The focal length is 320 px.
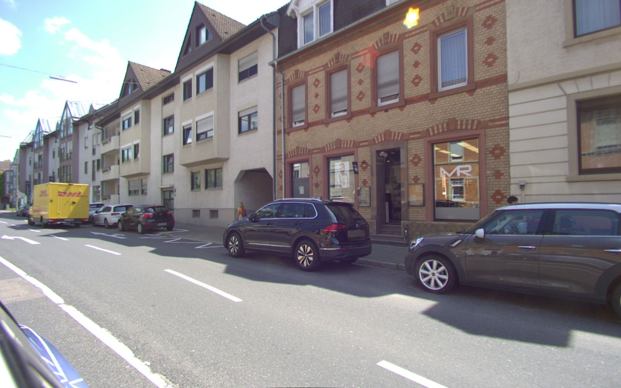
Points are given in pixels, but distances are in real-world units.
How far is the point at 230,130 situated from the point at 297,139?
5.46m

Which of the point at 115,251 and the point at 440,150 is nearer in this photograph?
the point at 440,150

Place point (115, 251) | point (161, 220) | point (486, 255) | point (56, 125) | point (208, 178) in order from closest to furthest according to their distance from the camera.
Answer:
point (486, 255), point (115, 251), point (161, 220), point (208, 178), point (56, 125)

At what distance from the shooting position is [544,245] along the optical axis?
4.58 meters

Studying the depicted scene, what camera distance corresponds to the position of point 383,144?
11.3 metres

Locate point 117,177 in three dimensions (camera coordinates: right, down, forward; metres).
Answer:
(-17.87, -1.42, 30.68)

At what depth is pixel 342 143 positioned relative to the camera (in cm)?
1246

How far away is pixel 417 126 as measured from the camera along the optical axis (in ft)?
34.2

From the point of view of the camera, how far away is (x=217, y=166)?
18533 millimetres

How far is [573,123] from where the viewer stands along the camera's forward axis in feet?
25.4

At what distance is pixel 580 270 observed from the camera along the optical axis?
4.25m

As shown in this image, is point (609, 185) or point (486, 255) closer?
point (486, 255)

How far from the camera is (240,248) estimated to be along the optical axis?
8.78 m

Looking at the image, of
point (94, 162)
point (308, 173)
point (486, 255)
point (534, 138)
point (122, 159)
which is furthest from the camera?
point (94, 162)

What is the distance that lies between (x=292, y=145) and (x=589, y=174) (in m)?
10.0

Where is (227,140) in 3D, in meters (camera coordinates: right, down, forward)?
(-4.36, -2.83, 17.90)

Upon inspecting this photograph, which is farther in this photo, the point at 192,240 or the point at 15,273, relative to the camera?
the point at 192,240

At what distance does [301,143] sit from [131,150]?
19375 mm

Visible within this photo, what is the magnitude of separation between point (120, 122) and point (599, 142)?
34234mm

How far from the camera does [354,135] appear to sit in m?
12.1

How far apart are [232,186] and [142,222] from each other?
15.6ft

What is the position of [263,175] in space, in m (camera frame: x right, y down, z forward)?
(-2.29, -0.93, 17.28)

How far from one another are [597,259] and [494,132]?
5.53 m
